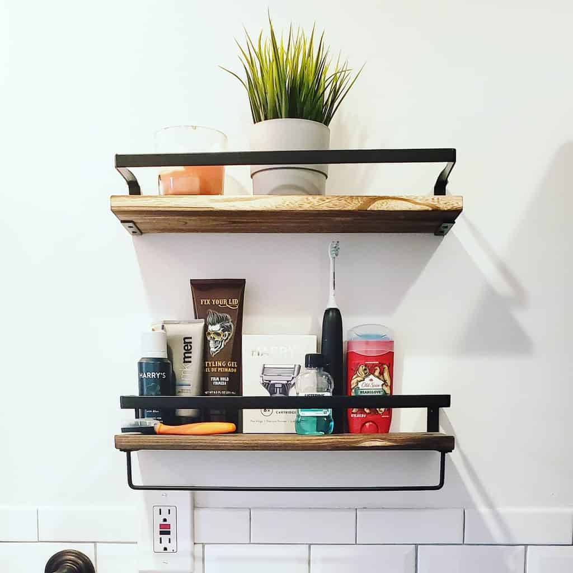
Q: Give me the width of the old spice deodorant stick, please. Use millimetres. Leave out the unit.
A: 55
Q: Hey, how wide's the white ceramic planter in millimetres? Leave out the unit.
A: 95
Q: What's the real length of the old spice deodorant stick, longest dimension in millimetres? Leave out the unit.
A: 134
